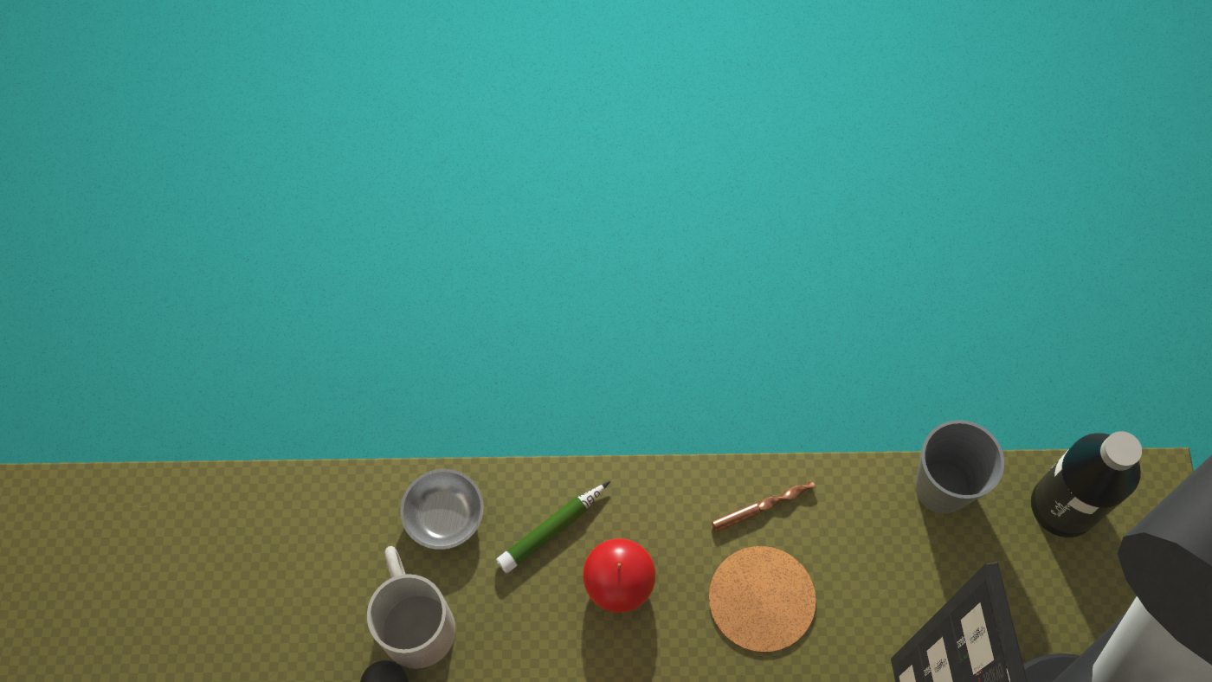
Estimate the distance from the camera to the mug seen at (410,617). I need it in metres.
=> Its depth is about 1.25 meters.
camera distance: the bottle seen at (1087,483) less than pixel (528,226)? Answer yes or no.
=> Yes.
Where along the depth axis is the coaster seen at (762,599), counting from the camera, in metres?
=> It's about 1.25 meters away.
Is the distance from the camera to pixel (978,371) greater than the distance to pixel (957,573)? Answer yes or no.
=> Yes.
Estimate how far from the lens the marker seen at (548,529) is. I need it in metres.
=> 1.26 meters from the camera.
